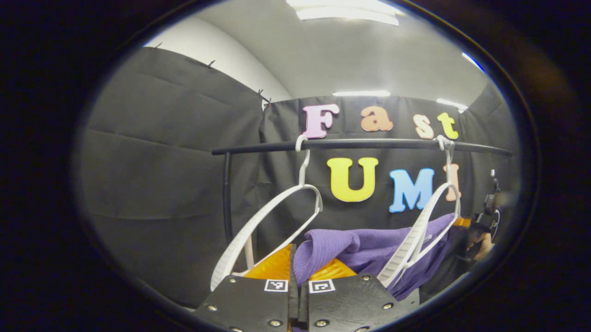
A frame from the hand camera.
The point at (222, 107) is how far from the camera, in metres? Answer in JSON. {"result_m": 0.859}
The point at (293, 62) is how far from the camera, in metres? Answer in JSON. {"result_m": 1.742}
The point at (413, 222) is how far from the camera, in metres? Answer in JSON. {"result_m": 0.606}
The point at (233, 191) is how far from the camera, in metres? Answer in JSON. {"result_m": 0.869}
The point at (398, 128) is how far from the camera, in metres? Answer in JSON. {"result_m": 0.805}
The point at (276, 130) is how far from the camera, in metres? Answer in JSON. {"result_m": 1.126}
